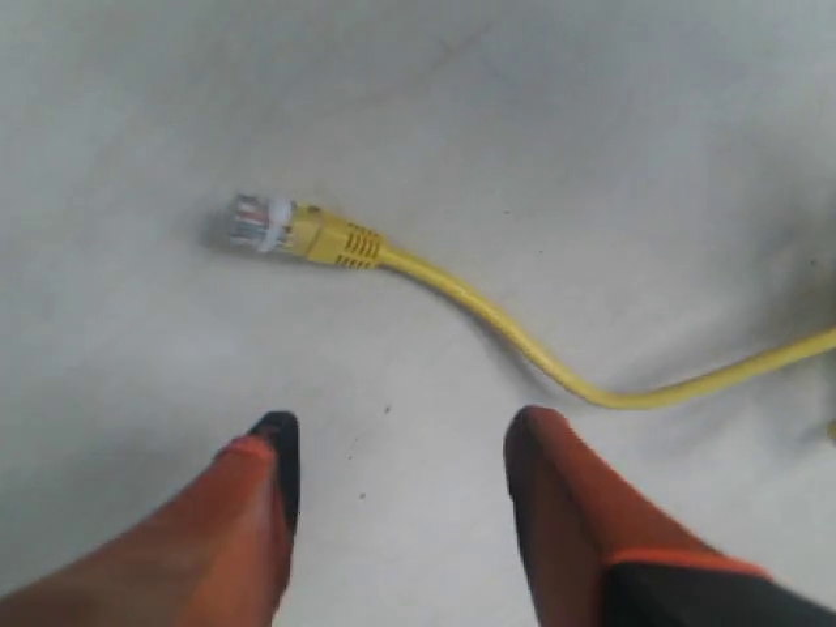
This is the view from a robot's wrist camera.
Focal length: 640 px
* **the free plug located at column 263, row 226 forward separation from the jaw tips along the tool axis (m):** 0.040
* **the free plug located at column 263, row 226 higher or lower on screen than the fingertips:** higher
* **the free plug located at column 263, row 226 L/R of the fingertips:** left
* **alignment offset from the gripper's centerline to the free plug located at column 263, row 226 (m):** left 0.033 and up 0.034
